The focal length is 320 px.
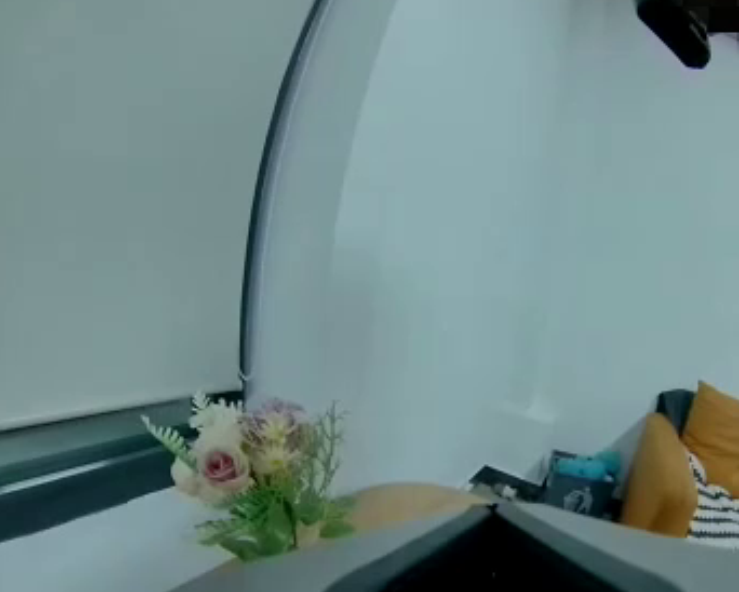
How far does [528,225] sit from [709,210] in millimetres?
688

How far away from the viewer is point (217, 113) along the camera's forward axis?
0.510 metres

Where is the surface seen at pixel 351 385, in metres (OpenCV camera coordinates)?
(-0.037, 0.159, 0.587)

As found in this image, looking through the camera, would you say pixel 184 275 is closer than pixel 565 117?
Yes

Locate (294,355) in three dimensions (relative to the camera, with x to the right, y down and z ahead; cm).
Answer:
(-12.8, 9.8, 56.5)

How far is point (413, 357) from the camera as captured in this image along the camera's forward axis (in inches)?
27.96

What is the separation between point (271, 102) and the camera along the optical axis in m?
0.567

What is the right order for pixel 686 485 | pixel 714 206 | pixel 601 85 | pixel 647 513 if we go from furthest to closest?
pixel 601 85 > pixel 714 206 > pixel 647 513 > pixel 686 485

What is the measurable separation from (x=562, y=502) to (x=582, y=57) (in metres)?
1.787

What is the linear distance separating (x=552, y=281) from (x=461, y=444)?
0.702 metres

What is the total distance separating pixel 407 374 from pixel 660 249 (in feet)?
3.290

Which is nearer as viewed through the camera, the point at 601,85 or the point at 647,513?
the point at 647,513

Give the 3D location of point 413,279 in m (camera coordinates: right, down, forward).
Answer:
(0.087, -0.033, 0.659)

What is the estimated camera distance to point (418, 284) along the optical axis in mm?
671

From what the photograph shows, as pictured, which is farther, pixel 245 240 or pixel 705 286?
pixel 705 286

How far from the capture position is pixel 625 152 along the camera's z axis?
36.58 inches

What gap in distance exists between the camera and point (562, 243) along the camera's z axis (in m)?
1.087

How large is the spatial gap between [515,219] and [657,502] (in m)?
0.884

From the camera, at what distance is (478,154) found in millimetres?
730

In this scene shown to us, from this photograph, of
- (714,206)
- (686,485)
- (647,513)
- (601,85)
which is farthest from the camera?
(601,85)

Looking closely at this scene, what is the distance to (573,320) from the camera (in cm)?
105.3

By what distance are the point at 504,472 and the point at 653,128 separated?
1531 millimetres

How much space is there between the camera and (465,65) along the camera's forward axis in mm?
619
